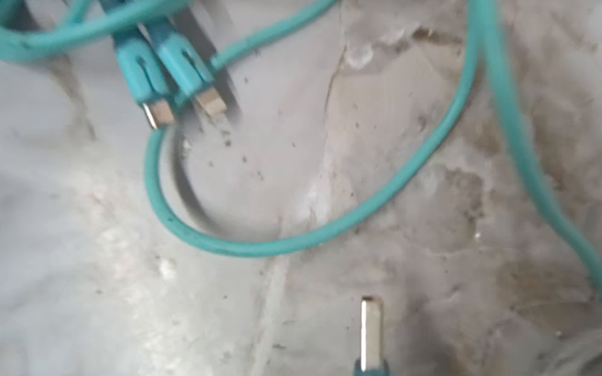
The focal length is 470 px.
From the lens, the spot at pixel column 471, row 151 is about 13 cm away.
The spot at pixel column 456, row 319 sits 12 cm from the camera.
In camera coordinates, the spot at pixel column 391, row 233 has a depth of 13 cm.
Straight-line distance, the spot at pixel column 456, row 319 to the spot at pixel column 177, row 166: 9 cm.
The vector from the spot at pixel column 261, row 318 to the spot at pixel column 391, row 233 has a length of 4 cm.
